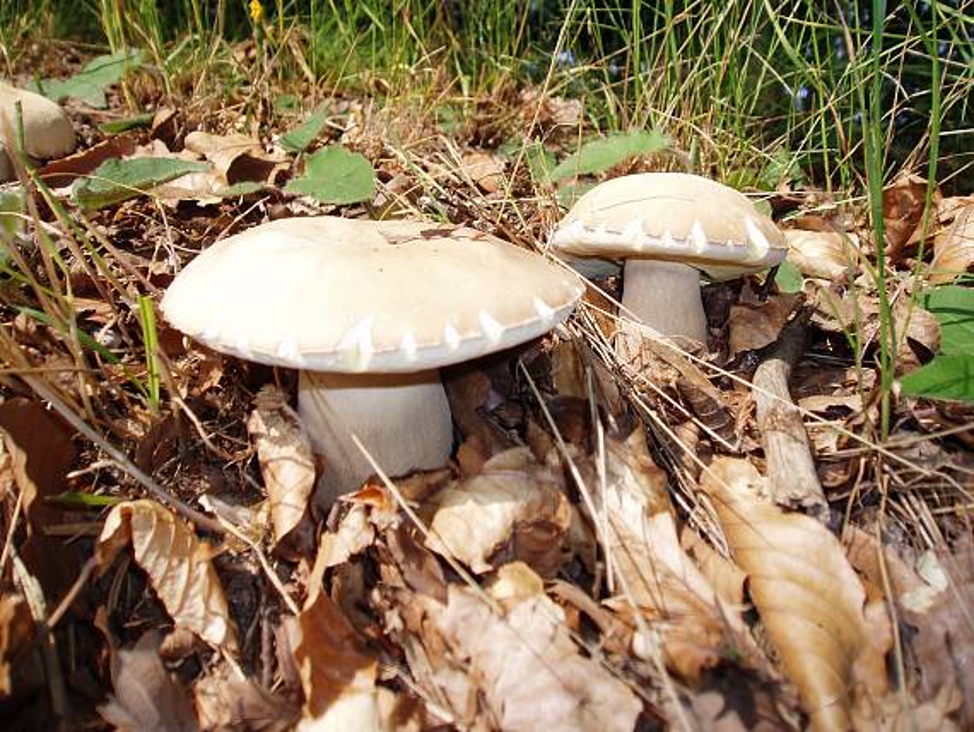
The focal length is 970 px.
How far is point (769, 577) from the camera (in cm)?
26.3
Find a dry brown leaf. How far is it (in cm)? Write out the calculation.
Position in the image: (658, 563)
Endpoints: (607, 440), (701, 672)
Size in the image = √((701 − 607)² + (672 − 440)²) = 250 px
Actual size ≈ 6.9 cm
Distance from the camera = focal length × actual size ÷ size in the image = 970 × 6.9 ÷ 250 = 26.8 cm
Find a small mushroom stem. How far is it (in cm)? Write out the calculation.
Position in the image: (376, 423)
Endpoints: (308, 431), (448, 418)
Size in the image = √((448 − 308)² + (431 − 418)²) = 141 px
Actual size ≈ 4.4 cm
Distance from the camera = focal length × actual size ÷ size in the image = 970 × 4.4 ÷ 141 = 30.3 cm
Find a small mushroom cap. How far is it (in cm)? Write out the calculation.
Position in the image: (368, 295)
Endpoints: (166, 295), (580, 295)
Size in the image = 580 − 166 = 414 px
Actual size ≈ 10.9 cm
Distance from the camera = focal length × actual size ÷ size in the image = 970 × 10.9 ÷ 414 = 25.5 cm
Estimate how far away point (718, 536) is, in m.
0.283
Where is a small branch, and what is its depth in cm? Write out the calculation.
Position in the image: (786, 425)
Endpoints: (785, 325), (797, 507)
Size in the image = √((797 − 785)² + (507 − 325)²) = 182 px
Actual size ≈ 5.6 cm
Distance from the camera = focal length × actual size ÷ size in the image = 970 × 5.6 ÷ 182 = 29.8 cm
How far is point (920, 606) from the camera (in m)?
0.261
